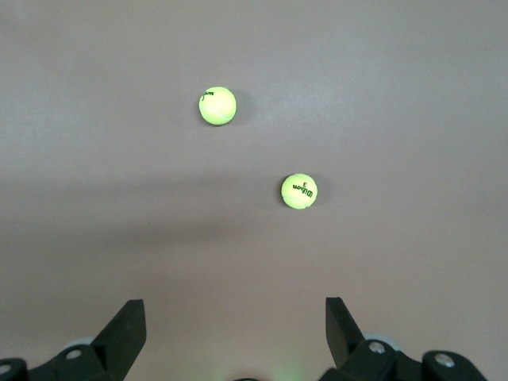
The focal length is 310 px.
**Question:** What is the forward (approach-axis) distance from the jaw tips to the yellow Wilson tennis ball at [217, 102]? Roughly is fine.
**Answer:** 40cm.

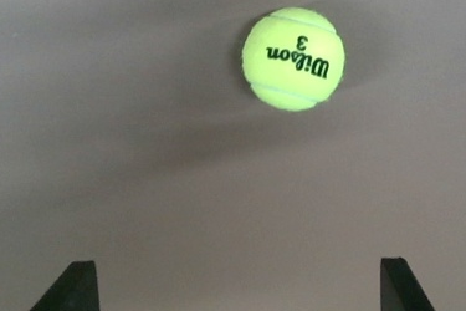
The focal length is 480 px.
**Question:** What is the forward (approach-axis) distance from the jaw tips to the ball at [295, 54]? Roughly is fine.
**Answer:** 14cm.

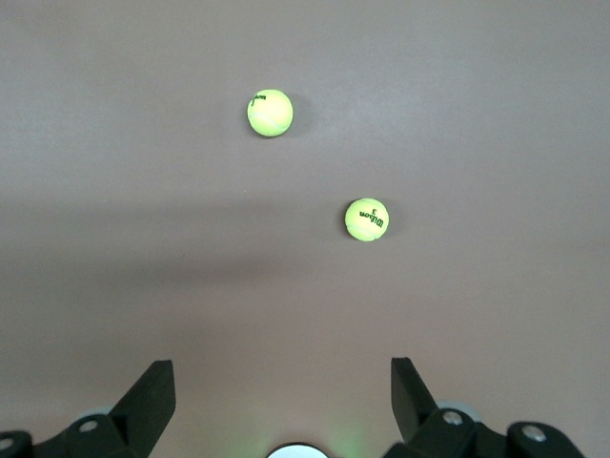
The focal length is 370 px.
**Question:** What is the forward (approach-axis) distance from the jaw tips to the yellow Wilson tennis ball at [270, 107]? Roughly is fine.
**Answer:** 39cm.

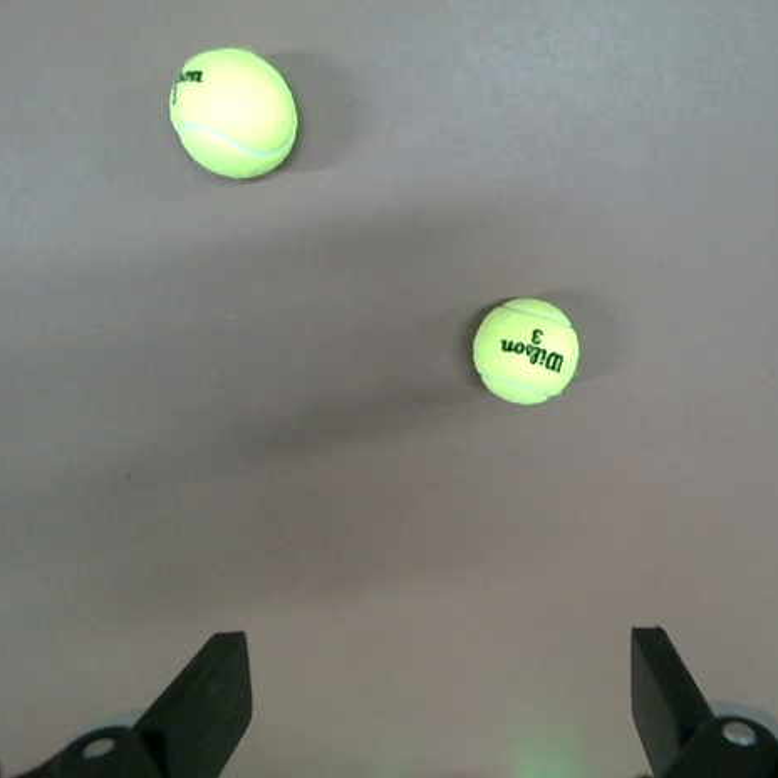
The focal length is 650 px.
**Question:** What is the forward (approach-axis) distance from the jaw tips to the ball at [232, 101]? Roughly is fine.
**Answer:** 20cm.

